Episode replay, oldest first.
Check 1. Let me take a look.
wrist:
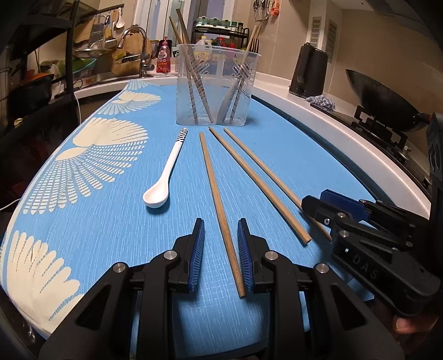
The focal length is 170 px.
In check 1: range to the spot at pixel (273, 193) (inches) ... 6.6
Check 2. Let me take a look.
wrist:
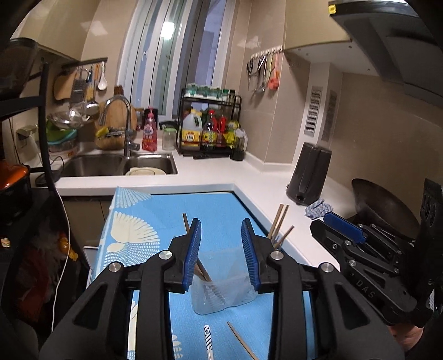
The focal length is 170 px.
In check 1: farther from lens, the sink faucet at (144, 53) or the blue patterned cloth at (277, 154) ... sink faucet
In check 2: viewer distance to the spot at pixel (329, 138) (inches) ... 33.3
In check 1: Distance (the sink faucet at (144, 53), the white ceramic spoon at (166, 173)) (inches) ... 45.1
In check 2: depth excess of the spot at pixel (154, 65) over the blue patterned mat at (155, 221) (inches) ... 18.1
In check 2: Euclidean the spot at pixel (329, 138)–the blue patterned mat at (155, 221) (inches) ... 39.2
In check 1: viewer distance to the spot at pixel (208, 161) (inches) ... 8.3
